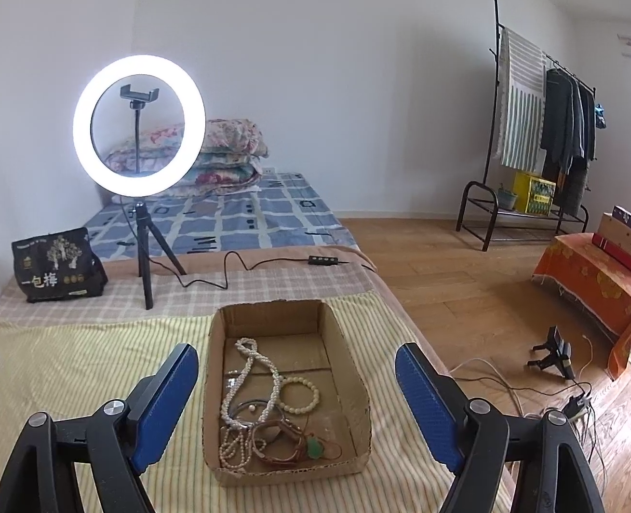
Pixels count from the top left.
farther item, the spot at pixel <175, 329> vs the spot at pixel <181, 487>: the spot at pixel <175, 329>
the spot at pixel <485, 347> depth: 36 inches
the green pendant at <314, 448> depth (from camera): 11 inches
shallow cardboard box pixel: <355, 375>
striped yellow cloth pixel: <61, 379>
